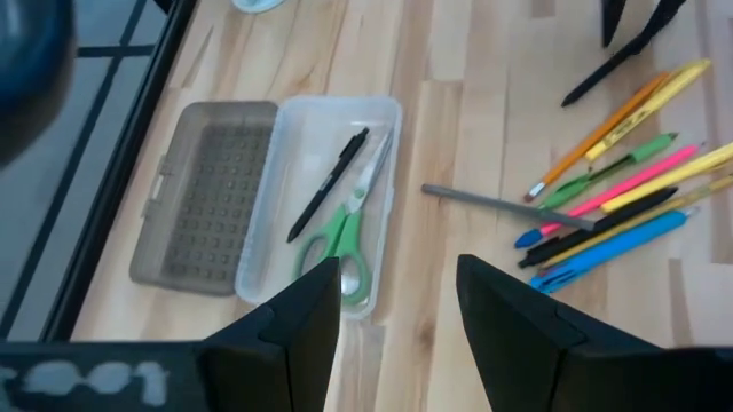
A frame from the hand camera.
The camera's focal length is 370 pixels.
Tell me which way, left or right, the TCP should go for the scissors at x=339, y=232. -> Left.
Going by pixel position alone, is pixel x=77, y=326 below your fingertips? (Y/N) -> Y.
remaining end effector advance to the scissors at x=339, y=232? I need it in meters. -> The scissors at x=339, y=232 is 0.235 meters ahead.
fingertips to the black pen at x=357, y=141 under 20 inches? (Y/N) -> Y.
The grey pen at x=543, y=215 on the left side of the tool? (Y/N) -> N.
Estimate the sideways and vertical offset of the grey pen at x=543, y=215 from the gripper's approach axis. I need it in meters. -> In the gripper's frame, pointing the fingers straight at the grey pen at x=543, y=215 calls for a shift of 0.140 meters to the right and 0.059 meters down.
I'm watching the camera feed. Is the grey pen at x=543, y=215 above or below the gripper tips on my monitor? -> The grey pen at x=543, y=215 appears above the gripper tips in the camera image.
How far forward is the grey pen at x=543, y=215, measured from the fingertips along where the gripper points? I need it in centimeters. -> I'd say 20.3 centimeters.
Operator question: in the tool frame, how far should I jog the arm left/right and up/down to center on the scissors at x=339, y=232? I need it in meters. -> It's 0.040 meters to the left and 0.089 meters down in the gripper's frame.
